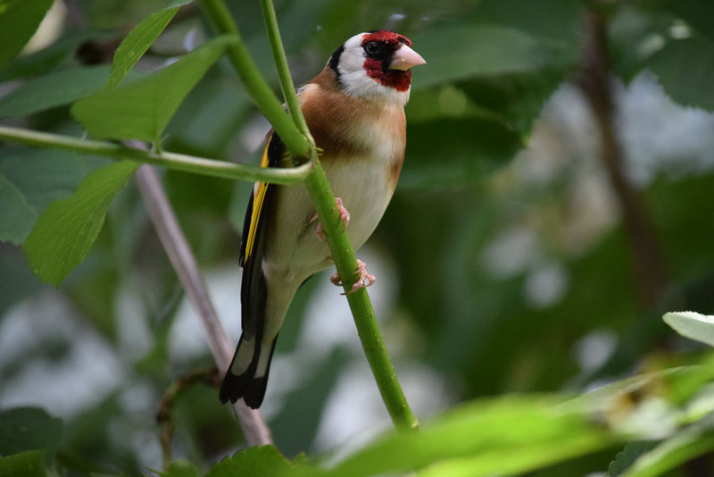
> will need to grip the green stem near (359, 303), how wide is it
0.6 cm
> will need to grip the thin twig near (195, 292), how wide is it
0.6 cm
> Range to the thin twig near (195, 292)?
43.6 cm
